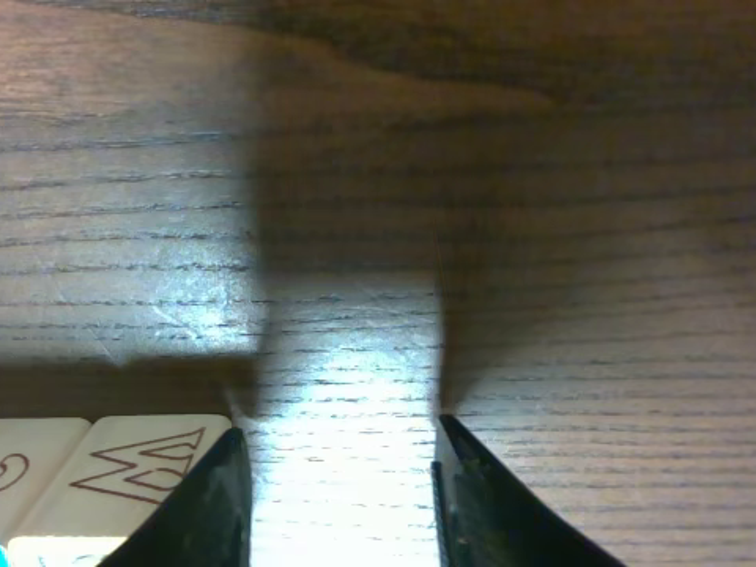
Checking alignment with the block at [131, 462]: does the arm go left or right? Left.
